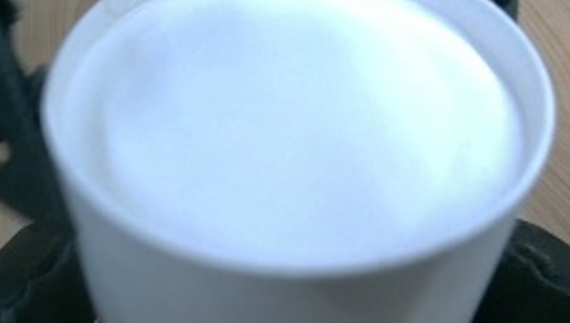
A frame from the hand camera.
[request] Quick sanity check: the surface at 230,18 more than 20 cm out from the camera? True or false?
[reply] false
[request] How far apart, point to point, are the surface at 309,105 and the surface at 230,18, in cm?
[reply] 1.9 cm
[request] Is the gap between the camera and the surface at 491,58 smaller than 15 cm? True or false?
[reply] true
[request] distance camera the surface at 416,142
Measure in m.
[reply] 0.068 m
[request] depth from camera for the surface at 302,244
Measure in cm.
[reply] 5.1 cm
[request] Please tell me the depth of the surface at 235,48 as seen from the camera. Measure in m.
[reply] 0.075 m
